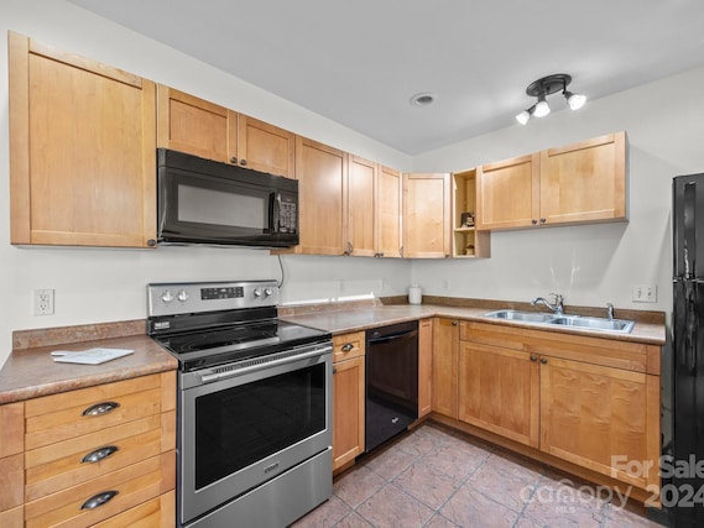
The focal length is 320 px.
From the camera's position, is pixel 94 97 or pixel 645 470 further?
pixel 645 470

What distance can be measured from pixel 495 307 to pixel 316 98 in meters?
2.39

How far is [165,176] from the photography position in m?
1.55

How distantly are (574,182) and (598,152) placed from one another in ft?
0.73

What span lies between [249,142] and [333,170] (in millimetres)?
693

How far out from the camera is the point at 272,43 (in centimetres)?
185

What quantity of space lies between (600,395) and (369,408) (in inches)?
54.7

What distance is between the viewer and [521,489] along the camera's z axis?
200 centimetres

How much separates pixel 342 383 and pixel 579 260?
82.1 inches

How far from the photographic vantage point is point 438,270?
3.46 m

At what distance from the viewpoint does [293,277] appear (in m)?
2.54

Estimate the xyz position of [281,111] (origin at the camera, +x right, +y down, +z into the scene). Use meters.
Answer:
(-0.54, -1.17, 2.46)

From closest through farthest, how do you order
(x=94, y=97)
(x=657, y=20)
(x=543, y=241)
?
(x=94, y=97) < (x=657, y=20) < (x=543, y=241)

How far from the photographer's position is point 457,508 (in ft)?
5.96

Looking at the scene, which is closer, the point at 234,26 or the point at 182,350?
the point at 182,350

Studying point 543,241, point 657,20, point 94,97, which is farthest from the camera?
point 543,241

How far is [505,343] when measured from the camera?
2.34 metres

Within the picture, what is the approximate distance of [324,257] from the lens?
9.11 feet

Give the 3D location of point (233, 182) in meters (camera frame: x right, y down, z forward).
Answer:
(-0.67, -0.46, 1.80)

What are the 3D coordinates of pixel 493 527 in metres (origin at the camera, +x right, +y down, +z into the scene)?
(0.73, 1.36, 1.69)

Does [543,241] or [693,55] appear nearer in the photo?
[693,55]

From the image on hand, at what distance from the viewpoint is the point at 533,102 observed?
8.22 feet

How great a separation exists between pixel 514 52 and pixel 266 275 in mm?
2113
